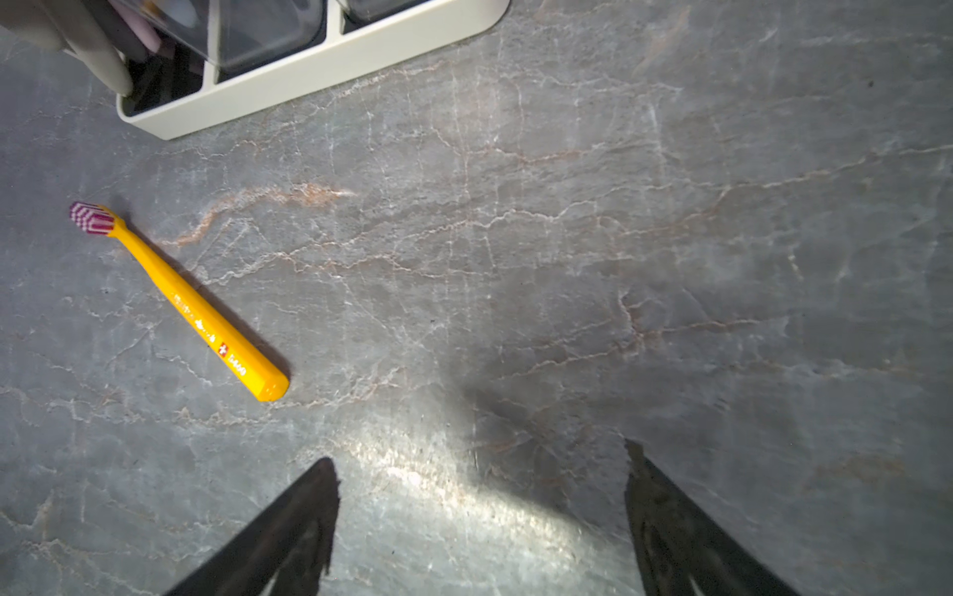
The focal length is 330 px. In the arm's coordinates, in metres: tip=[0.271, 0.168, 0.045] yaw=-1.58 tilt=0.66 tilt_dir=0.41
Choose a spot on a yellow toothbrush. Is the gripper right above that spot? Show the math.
Yellow toothbrush: pixel (94, 218)
Where the gripper would land: (507, 444)
Error right in the image ≈ -0.241 m
Error up in the image ≈ 0.099 m
Image right, in the arm's axes = (cos(yaw), sin(yaw)) = (cos(-1.58), sin(-1.58)) = (-0.009, -1.000)
Image up, in the arm's axes = (-sin(yaw), cos(yaw)) = (1.000, -0.009)
Move = error right × image right + error up × image up = -0.241 × (-0.009, -1.000) + 0.099 × (1.000, -0.009) = (0.101, 0.240) m
New position = tip + move = (0.271, 0.168) + (0.101, 0.240) = (0.372, 0.408) m
Distance to move = √(0.101² + 0.240²) = 0.260 m
Lined up (within 0.02 m)? 0.260 ≥ 0.02, so no
